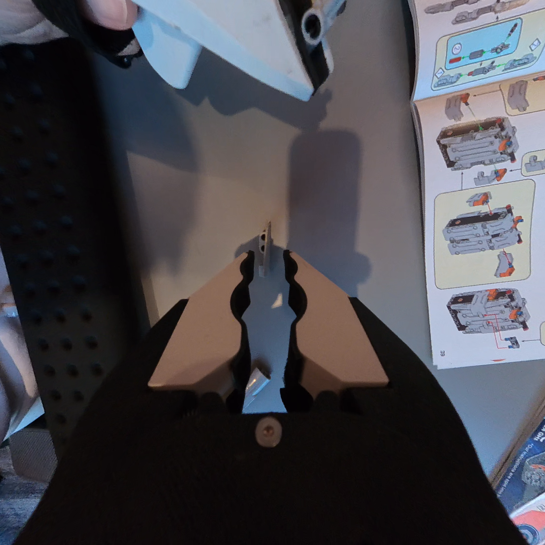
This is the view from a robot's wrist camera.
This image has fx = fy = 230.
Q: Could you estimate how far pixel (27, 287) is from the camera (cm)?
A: 17.4 centimeters
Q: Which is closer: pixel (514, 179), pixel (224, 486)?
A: Pixel (224, 486)
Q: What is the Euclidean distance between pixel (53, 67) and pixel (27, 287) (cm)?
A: 15.5 centimeters
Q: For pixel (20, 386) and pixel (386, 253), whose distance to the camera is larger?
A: Pixel (20, 386)
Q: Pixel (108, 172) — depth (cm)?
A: 16.9 centimeters
